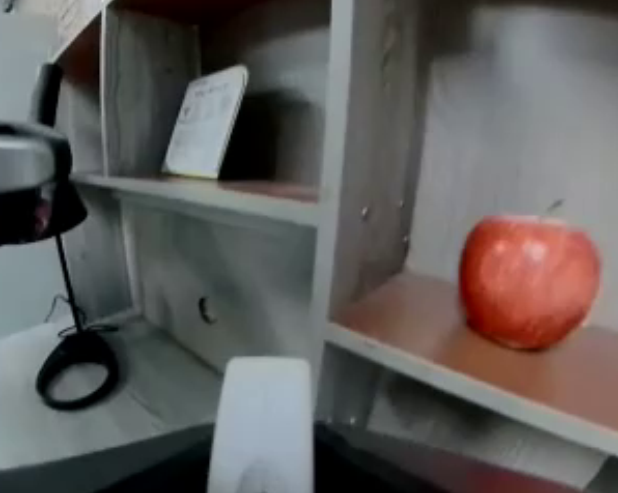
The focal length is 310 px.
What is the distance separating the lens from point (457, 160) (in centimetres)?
24.2

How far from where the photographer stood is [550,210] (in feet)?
0.666

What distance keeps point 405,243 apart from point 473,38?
0.583 ft

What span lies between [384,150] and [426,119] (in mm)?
86

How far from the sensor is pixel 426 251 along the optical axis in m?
0.272

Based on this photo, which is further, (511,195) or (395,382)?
(395,382)

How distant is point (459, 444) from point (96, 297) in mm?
727

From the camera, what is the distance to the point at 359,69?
150mm

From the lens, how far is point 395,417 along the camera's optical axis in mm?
321

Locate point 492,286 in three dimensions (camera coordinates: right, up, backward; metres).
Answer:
(0.096, -0.020, -0.152)

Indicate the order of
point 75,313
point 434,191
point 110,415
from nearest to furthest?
1. point 434,191
2. point 110,415
3. point 75,313

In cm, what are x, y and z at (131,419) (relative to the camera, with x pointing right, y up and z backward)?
(-26.3, -25.8, -37.9)

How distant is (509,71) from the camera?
0.203 m

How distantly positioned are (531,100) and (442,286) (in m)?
0.160

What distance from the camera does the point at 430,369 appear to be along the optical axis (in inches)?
5.80

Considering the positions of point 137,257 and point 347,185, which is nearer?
point 347,185

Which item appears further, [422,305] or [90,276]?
[90,276]

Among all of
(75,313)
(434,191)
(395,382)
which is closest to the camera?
(434,191)

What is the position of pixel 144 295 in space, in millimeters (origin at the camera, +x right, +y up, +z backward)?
(-372, -107, -639)

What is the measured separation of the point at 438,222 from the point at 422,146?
66 millimetres

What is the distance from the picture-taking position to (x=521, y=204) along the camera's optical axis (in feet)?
0.719

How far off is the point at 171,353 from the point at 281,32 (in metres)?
0.560

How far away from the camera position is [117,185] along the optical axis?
1.034ft
